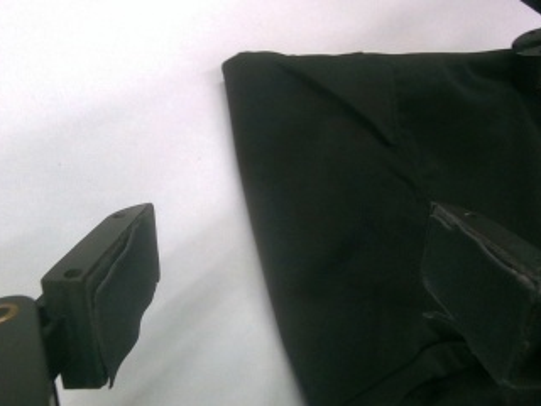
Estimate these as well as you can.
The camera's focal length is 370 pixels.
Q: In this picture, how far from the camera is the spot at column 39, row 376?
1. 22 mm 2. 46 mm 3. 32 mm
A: 2
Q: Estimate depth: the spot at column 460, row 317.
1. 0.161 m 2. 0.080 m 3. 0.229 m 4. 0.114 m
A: 2
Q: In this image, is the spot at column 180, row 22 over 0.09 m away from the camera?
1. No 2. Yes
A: 2
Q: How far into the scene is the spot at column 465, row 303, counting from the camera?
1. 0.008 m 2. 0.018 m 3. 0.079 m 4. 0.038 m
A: 3
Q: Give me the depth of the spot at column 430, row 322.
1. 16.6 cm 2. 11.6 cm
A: 1
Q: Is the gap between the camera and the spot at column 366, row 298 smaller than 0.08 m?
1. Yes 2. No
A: 2
